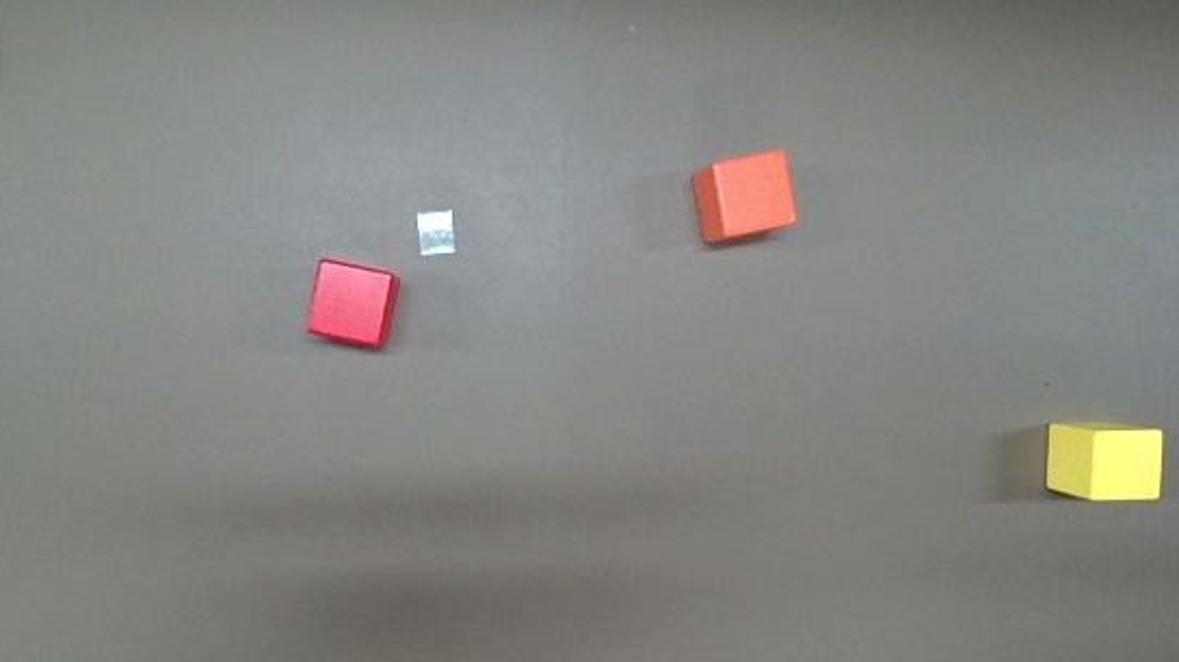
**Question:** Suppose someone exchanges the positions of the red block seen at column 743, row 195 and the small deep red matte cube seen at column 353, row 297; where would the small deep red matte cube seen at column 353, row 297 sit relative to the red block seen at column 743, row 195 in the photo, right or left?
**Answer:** right

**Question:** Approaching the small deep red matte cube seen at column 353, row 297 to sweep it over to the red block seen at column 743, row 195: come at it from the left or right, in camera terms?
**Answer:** left

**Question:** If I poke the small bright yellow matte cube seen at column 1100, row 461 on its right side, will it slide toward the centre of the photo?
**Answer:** yes

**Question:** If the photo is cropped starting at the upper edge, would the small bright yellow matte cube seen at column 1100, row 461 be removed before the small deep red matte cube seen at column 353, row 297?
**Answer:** no

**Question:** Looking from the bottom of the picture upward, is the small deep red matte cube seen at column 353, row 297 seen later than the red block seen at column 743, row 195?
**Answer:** no

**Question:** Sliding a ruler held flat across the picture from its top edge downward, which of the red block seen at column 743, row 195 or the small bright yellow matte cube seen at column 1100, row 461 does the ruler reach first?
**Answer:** the red block

